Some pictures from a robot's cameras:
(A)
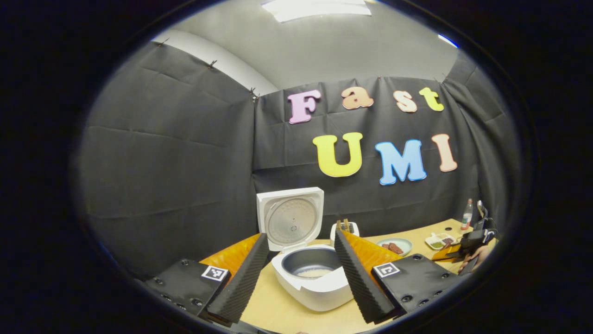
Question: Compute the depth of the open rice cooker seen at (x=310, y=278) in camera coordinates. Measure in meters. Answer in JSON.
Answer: {"estimate_m": 0.312}

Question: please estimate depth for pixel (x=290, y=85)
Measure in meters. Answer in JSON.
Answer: {"estimate_m": 2.782}

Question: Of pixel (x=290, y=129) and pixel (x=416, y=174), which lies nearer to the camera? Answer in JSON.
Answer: {"estimate": "pixel (x=416, y=174)"}

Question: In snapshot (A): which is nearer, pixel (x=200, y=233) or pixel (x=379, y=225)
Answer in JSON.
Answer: {"estimate": "pixel (x=200, y=233)"}

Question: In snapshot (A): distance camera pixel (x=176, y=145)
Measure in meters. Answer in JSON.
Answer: {"estimate_m": 0.586}

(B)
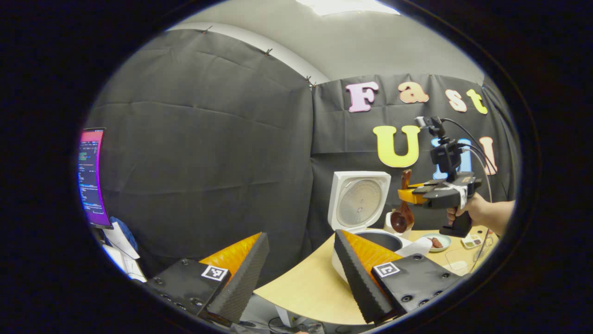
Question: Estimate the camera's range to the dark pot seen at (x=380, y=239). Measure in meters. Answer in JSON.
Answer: {"estimate_m": 0.472}

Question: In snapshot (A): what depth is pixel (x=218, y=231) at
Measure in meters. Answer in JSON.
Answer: {"estimate_m": 0.742}

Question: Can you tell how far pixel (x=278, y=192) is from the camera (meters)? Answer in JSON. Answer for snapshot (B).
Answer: {"estimate_m": 0.934}

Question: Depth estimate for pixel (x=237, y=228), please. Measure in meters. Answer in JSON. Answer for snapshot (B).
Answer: {"estimate_m": 0.686}

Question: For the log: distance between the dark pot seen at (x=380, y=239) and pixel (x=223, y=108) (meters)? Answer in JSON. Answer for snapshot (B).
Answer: {"estimate_m": 1.002}

